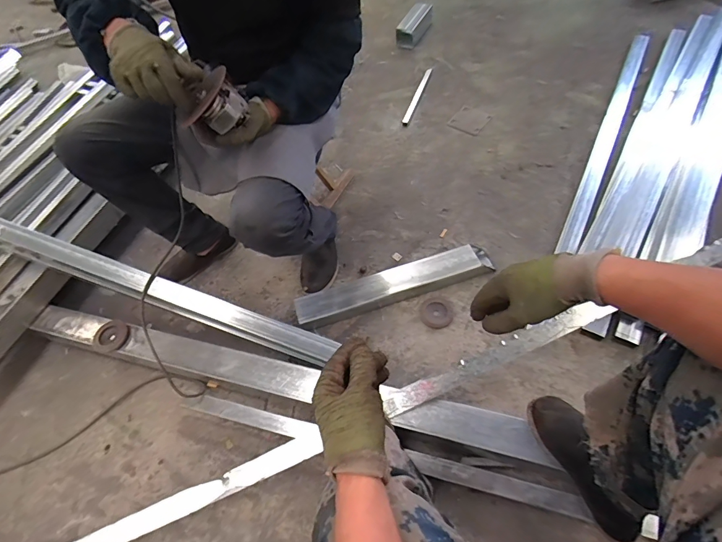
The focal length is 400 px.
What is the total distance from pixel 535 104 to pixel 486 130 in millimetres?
236

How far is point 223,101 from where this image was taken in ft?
2.107

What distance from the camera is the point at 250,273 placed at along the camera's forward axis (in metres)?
1.174

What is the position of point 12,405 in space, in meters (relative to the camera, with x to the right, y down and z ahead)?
(-0.916, 0.354, 1.019)

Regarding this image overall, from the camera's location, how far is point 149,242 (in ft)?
4.135

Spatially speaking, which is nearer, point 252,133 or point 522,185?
point 252,133

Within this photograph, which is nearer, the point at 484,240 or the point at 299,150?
the point at 299,150

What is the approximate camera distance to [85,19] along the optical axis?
611 mm

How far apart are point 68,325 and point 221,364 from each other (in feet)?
1.533

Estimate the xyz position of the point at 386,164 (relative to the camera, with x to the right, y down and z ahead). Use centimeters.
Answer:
(8.5, -35.8, 134.3)

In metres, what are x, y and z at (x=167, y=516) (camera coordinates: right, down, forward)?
(-0.410, 0.520, 0.832)

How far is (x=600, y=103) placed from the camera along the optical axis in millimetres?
1454

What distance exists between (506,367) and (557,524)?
12.49 inches

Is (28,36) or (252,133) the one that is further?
(28,36)

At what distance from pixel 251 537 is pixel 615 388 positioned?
750mm

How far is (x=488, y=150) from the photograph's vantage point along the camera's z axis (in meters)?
1.352

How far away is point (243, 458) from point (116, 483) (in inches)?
11.72

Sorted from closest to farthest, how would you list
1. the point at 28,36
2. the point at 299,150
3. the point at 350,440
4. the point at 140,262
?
the point at 350,440 → the point at 299,150 → the point at 140,262 → the point at 28,36

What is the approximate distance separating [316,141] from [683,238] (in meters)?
1.110

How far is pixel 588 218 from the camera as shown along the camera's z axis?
3.691ft

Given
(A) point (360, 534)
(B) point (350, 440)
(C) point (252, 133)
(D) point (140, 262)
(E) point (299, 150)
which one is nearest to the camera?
(A) point (360, 534)

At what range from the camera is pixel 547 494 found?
774 mm

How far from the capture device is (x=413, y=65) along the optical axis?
160.9 centimetres
